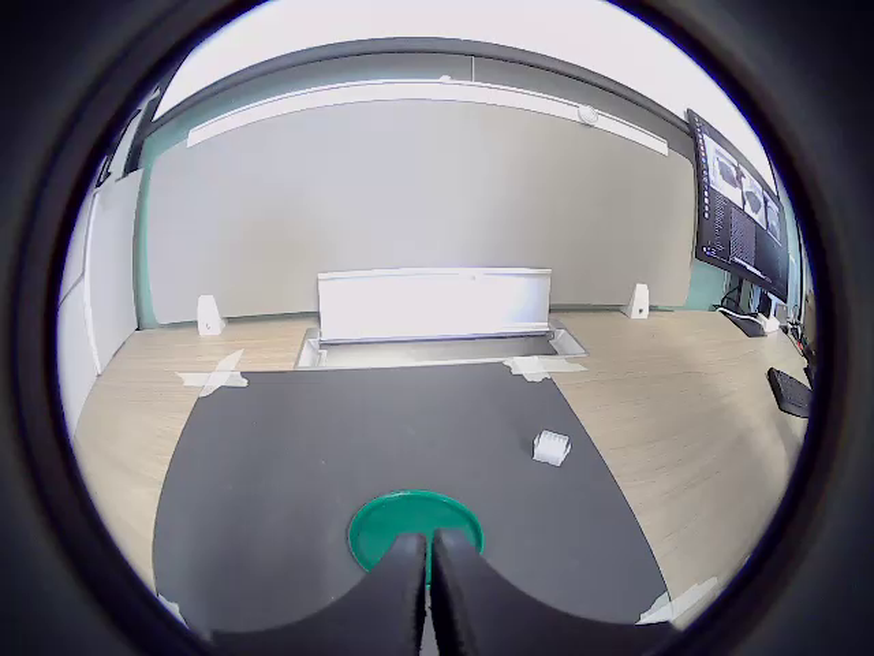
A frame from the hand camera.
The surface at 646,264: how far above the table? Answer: 9.3 cm.
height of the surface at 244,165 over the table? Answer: 24.8 cm.
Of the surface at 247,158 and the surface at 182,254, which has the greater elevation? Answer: The surface at 247,158.
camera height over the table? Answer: 21.9 cm.
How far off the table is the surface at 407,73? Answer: 36.4 cm.
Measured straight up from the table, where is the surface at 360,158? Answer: 22.8 cm.
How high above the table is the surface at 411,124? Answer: 27.4 cm.
